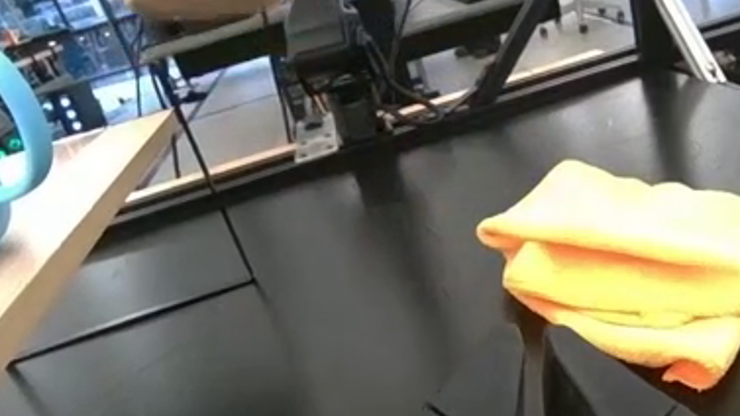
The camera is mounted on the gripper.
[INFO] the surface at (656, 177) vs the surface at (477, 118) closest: The surface at (656, 177).
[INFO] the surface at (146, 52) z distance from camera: 119.8 cm.
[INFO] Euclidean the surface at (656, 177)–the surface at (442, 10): 77.4 cm.
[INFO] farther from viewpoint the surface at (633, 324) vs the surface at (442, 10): The surface at (442, 10).
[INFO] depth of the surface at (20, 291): 22.9 cm.
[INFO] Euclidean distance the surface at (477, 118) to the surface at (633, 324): 45.3 cm.
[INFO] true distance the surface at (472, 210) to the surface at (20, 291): 34.9 cm.
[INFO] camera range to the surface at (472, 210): 51.4 cm.
